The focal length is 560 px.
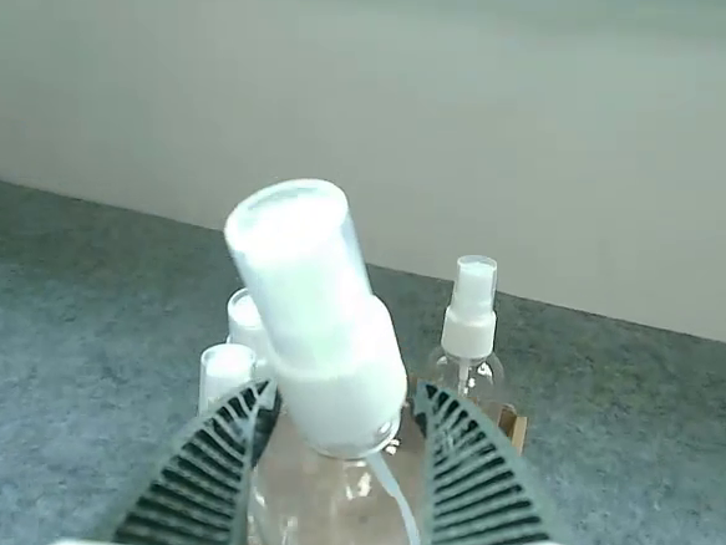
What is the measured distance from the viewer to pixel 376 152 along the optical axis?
44.0 cm

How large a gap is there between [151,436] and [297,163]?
0.243 meters

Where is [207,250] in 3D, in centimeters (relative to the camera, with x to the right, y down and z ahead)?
(-13.9, -1.9, 50.3)

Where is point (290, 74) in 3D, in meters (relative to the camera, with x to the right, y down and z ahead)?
(-0.055, -0.152, 0.432)

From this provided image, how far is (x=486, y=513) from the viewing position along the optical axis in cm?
8.5

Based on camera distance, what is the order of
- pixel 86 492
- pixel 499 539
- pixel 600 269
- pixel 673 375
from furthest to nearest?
1. pixel 600 269
2. pixel 673 375
3. pixel 86 492
4. pixel 499 539

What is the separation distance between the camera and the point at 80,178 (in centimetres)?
57.0

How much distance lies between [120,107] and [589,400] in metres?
0.454

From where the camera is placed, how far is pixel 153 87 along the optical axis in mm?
483

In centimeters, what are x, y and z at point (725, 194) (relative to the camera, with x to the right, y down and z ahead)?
(23.7, -5.1, 36.6)

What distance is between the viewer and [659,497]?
1.008 feet

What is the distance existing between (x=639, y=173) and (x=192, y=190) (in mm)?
375

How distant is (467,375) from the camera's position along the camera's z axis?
257 mm

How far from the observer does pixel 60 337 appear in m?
0.405

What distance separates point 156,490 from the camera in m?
0.087

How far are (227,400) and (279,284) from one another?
33 mm

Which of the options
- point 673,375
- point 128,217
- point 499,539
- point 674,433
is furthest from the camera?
point 128,217

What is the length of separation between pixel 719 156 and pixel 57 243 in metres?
0.524

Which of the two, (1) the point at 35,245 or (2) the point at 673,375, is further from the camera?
(1) the point at 35,245

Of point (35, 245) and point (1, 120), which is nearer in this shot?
point (35, 245)

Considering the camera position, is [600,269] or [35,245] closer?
[600,269]

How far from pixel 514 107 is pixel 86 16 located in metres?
0.356

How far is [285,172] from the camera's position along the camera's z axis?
1.573 ft
